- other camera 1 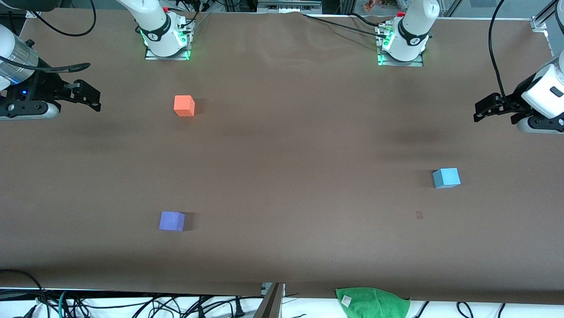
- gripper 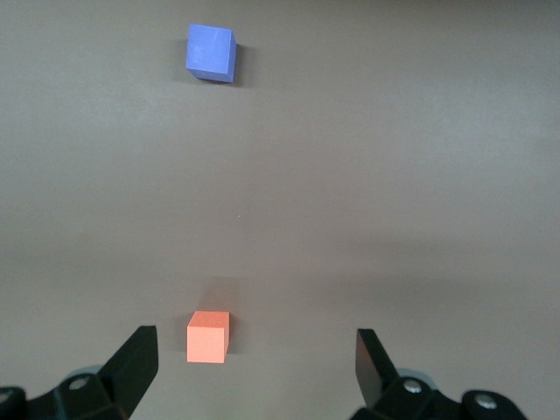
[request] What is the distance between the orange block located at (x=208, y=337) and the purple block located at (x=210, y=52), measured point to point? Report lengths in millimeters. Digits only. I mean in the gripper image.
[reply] 436
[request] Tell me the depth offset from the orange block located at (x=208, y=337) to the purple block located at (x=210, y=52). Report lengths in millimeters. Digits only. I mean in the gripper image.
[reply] -77
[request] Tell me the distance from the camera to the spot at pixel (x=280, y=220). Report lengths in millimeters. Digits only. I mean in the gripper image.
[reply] 574
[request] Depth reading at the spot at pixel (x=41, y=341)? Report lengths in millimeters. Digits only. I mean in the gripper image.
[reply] 600
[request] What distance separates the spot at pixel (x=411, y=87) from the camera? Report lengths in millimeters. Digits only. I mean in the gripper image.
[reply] 543
